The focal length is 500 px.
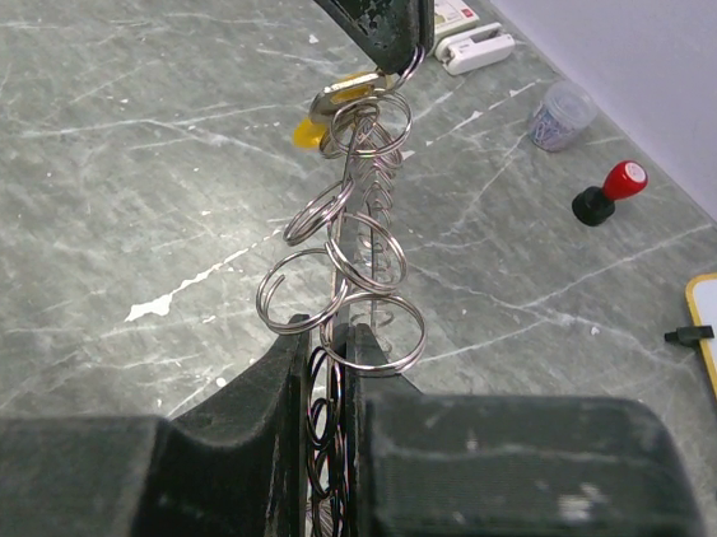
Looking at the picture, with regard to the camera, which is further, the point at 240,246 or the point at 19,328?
the point at 240,246

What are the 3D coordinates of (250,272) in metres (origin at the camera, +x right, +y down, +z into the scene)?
(-0.093, 0.004, 0.432)

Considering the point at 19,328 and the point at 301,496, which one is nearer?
the point at 301,496

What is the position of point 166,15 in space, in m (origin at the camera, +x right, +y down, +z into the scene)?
(-0.206, -0.271, 0.531)

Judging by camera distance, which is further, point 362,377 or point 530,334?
point 530,334

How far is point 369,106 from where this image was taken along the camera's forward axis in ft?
0.518

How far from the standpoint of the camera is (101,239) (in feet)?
1.349

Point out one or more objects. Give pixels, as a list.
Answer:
- yellow-orange key [310,132]

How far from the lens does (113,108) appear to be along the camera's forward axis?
0.467m

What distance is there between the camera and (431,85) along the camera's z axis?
0.588m

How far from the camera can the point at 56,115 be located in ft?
1.474

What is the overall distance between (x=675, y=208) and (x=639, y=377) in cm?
24.2

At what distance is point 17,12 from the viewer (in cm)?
48.5

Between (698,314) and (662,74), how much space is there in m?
0.296

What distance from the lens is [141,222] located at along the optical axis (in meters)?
0.427

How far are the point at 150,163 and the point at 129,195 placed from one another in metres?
0.038

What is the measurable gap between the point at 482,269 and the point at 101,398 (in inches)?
13.81

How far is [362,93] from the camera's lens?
0.154 metres
